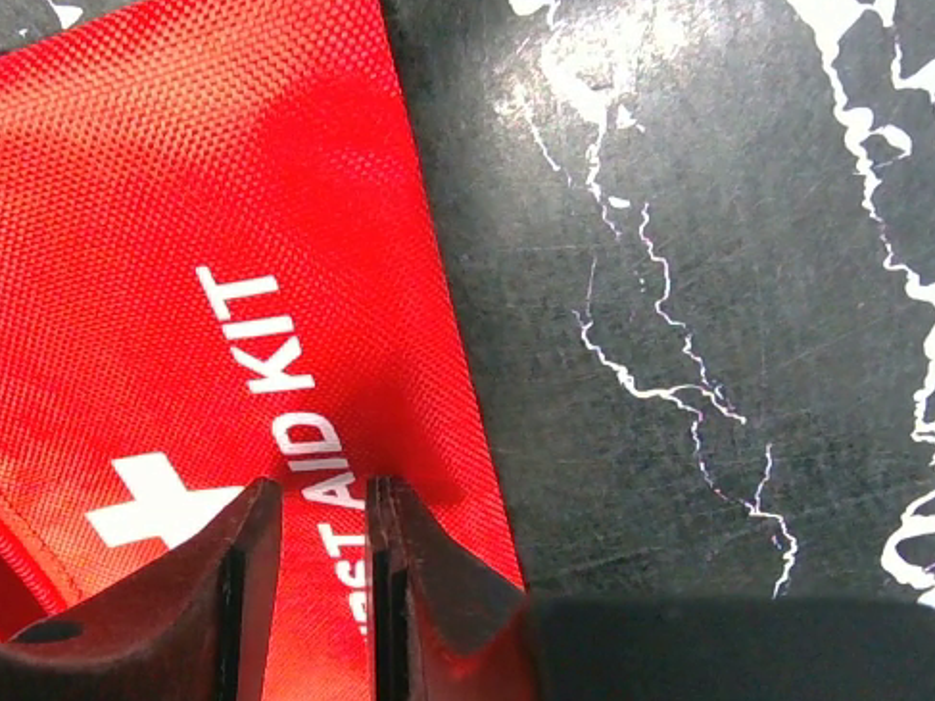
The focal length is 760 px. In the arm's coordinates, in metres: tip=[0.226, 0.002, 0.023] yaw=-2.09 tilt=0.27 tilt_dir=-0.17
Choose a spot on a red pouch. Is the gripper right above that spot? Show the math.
Red pouch: at (77, 287)
Going straight down, the gripper lands at: (324, 470)
Offset right in the image ≈ -0.042 m
Offset up in the image ≈ 0.041 m
Image right, in the arm's axes = (cos(yaw), sin(yaw)) = (cos(-2.09), sin(-2.09)) = (-0.496, -0.868)
Image up, in the arm's axes = (-sin(yaw), cos(yaw)) = (0.868, -0.496)
Move = offset right * image right + offset up * image up = -0.042 * (-0.496, -0.868) + 0.041 * (0.868, -0.496) = (0.056, 0.016) m
Target = tip + move = (0.226, 0.002) + (0.056, 0.016) = (0.282, 0.018) m
Distance to move = sqrt(0.056^2 + 0.016^2) = 0.058 m
Lined up (within 0.02 m)? 0.058 >= 0.02, so no
